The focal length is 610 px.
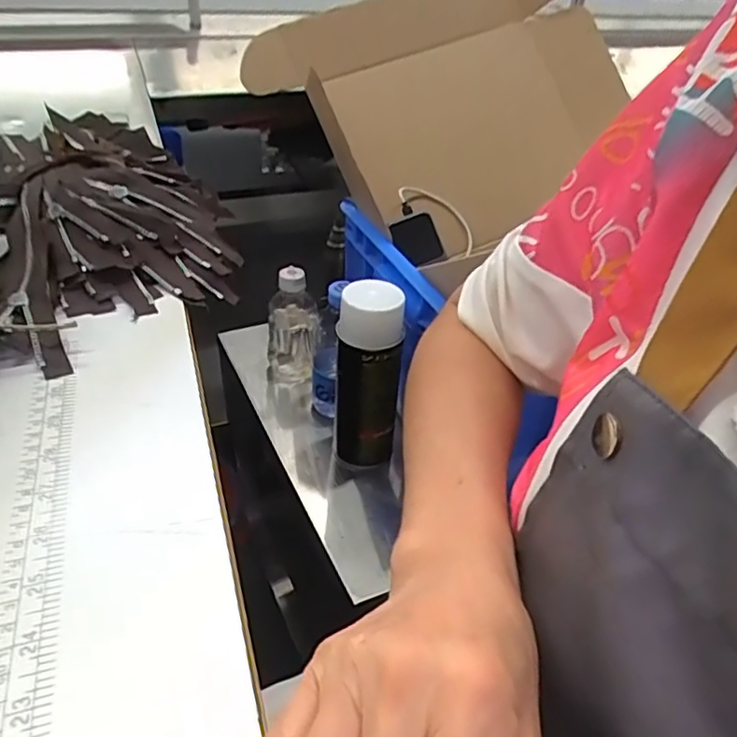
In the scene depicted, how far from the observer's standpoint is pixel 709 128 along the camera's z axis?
20.5 cm

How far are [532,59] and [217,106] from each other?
0.462 meters

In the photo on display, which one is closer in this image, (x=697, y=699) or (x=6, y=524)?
(x=697, y=699)

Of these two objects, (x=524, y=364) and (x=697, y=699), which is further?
(x=524, y=364)

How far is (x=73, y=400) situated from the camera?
338 millimetres

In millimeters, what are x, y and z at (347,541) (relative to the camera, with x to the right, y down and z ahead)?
(-20, 167, 589)

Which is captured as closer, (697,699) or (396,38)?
(697,699)

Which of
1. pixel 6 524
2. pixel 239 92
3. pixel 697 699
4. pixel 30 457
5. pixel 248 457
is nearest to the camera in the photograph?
pixel 697 699

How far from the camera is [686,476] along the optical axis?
0.167m

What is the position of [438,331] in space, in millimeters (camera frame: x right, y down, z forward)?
(43, -23, 375)

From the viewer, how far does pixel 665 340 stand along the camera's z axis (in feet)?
0.656

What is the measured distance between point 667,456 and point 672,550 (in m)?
0.026

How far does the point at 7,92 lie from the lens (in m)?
1.077

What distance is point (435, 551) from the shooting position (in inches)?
9.23

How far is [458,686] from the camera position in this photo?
0.159m

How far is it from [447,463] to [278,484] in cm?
81.4

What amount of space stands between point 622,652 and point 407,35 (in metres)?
0.796

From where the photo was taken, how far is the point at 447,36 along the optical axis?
0.829 metres

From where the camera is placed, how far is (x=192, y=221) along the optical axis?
0.495 m

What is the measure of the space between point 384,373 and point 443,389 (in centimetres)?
25.9

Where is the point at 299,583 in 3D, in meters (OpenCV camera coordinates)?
(-0.118, 0.367, 1.045)

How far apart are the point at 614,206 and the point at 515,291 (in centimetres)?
7.2

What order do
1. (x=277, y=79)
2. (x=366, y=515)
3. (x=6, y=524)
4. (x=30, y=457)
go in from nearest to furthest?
(x=6, y=524) → (x=30, y=457) → (x=366, y=515) → (x=277, y=79)
